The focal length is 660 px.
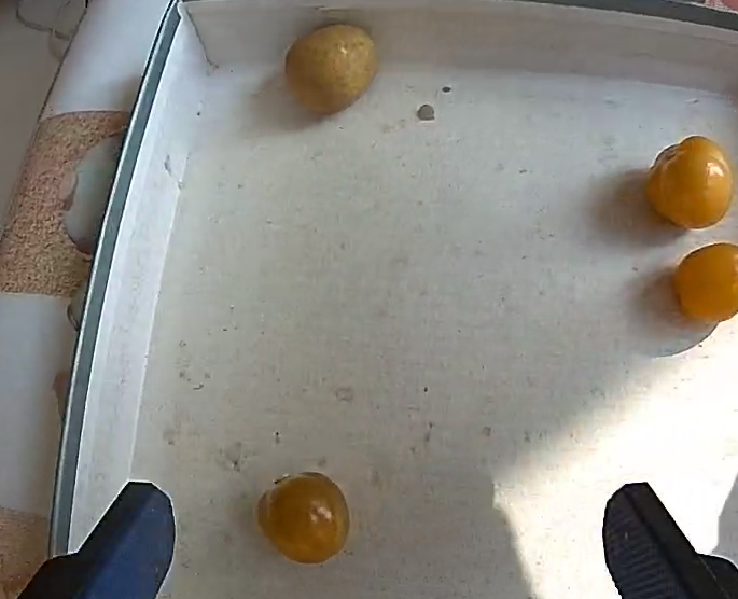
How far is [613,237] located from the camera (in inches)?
6.95

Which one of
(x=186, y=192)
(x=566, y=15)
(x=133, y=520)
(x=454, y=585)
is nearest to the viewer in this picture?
(x=133, y=520)

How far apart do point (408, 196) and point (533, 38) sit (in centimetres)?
6.2

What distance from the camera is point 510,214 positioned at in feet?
0.60

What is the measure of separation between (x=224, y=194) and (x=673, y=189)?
0.420 feet

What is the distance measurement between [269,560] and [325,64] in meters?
0.14

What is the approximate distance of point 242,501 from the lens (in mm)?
167

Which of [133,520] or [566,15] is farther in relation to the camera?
[566,15]

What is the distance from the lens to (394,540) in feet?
0.52

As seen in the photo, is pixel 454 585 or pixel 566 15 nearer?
pixel 454 585

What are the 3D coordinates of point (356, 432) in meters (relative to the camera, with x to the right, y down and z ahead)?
(-0.003, 0.034, 0.169)

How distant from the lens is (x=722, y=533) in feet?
0.49

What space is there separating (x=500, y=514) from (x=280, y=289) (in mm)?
84

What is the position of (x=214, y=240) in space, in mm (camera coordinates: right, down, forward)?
(-45, -17, 191)

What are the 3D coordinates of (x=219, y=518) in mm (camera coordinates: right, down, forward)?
(-40, 58, 166)

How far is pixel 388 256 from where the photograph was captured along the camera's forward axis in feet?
0.60

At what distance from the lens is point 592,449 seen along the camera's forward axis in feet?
0.53

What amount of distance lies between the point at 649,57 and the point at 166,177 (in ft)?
0.49

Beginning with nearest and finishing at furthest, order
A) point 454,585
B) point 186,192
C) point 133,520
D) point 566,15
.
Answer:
point 133,520 → point 454,585 → point 566,15 → point 186,192

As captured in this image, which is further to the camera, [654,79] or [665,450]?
[654,79]

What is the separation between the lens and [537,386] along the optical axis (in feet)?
0.55

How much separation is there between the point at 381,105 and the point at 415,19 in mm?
28

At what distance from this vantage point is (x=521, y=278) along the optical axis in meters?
0.18
